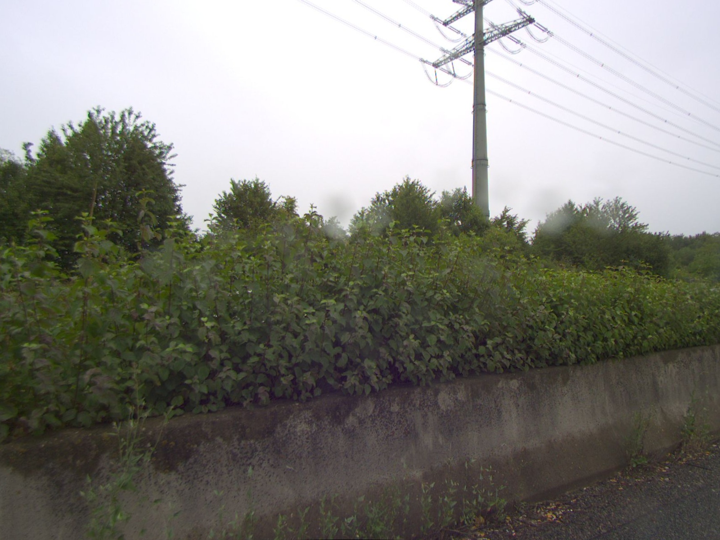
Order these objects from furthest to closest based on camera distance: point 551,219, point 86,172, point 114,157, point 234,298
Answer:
1. point 551,219
2. point 114,157
3. point 86,172
4. point 234,298

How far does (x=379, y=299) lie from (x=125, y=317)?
4.64 ft

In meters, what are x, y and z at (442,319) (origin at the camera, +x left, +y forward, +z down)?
(-0.56, 3.01, 0.32)

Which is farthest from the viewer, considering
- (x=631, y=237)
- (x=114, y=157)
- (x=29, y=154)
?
(x=631, y=237)

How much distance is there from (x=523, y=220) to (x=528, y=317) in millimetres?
45194

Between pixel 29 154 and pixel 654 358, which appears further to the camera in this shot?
pixel 29 154

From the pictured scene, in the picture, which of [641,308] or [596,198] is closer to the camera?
[641,308]

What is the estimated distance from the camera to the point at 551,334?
3200mm

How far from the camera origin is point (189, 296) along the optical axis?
2.65 metres

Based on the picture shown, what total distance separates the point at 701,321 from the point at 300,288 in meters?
4.49

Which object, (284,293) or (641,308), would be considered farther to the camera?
(641,308)

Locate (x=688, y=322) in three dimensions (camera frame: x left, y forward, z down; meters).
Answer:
(-3.21, 4.37, 0.50)

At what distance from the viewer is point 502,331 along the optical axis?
10.5 feet

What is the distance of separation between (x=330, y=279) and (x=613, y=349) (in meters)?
2.65

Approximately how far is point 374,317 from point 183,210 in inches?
1091

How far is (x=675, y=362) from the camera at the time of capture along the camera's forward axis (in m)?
4.40

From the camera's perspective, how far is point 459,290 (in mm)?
3324

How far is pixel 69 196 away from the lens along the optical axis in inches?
982

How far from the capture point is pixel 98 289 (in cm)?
199

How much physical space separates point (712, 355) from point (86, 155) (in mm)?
27531

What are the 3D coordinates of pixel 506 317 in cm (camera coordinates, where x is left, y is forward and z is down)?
(-102, 310, 32)

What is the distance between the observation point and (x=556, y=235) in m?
47.2

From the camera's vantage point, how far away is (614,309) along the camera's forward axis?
381 cm
